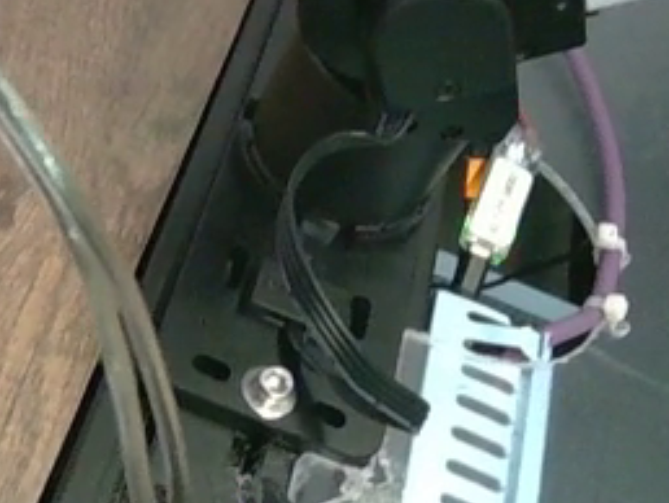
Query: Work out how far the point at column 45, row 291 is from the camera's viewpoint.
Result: 29.1 centimeters
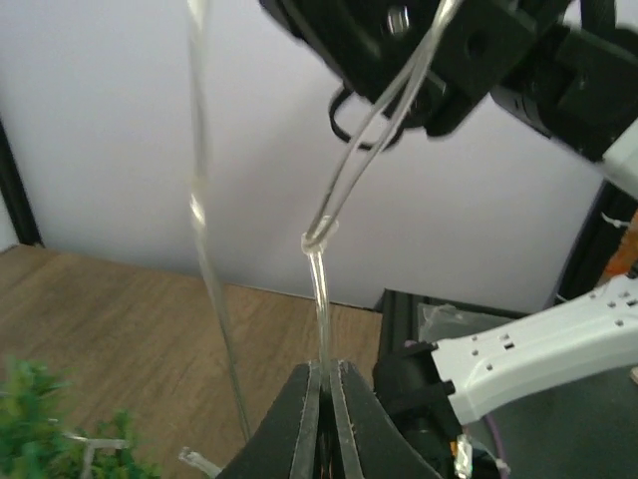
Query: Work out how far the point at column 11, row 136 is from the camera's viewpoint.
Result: 70.4 centimeters
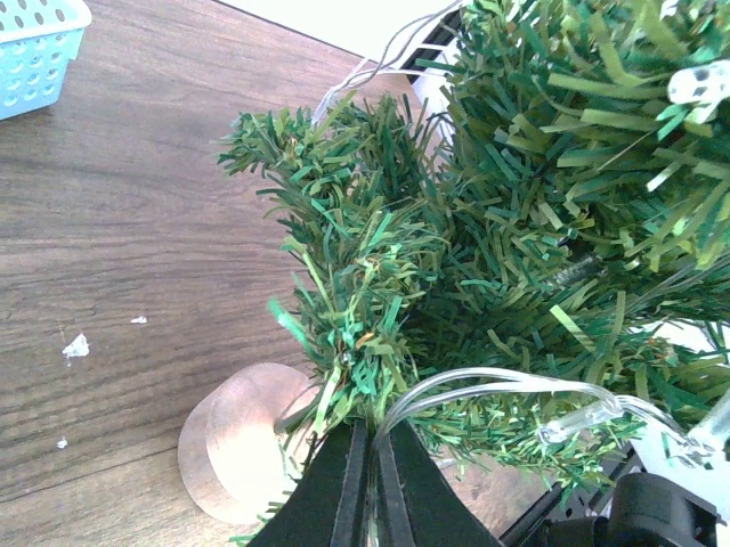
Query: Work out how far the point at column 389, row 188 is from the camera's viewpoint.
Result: 16.1 centimeters
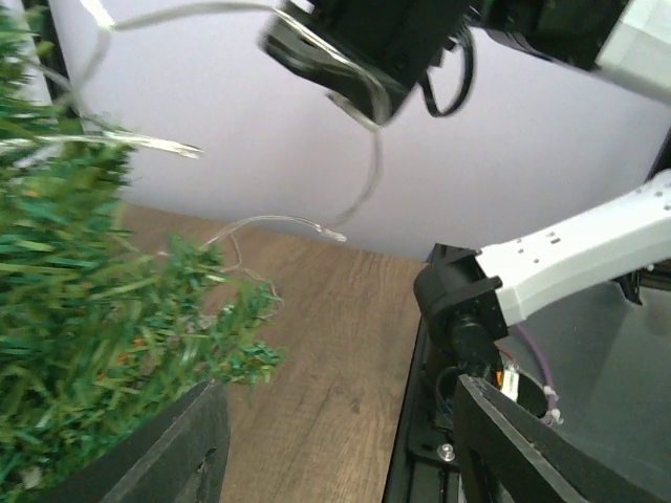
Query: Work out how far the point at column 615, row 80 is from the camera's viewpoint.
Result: 26.6 centimeters
